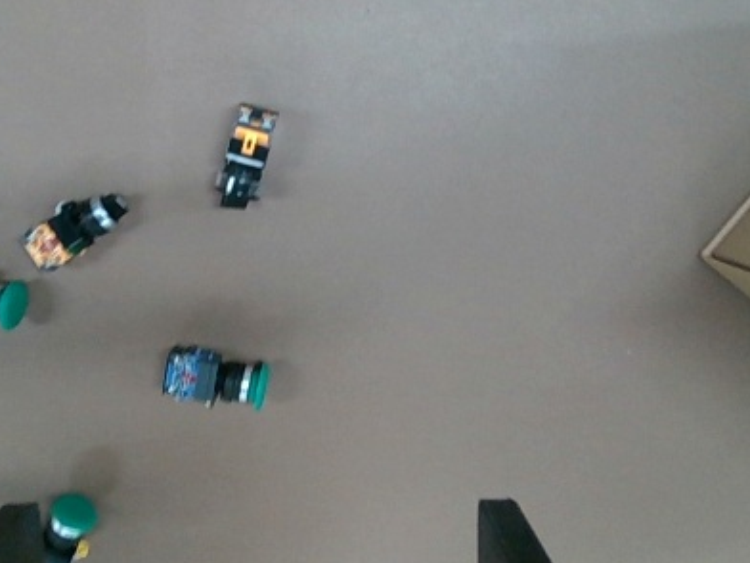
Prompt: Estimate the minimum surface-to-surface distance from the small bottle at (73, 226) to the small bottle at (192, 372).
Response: 9.9 cm

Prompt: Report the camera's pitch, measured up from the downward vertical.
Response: 15 deg

